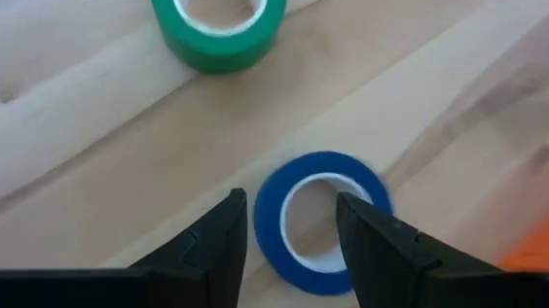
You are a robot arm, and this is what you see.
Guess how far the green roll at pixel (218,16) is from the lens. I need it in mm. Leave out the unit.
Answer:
187
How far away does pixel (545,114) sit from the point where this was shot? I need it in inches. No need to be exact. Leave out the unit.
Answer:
9
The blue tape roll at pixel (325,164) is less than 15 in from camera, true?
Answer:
Yep.
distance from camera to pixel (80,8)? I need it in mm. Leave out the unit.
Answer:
178
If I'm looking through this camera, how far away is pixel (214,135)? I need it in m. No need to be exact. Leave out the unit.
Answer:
0.18
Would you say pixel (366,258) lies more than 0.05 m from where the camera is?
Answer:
Yep.
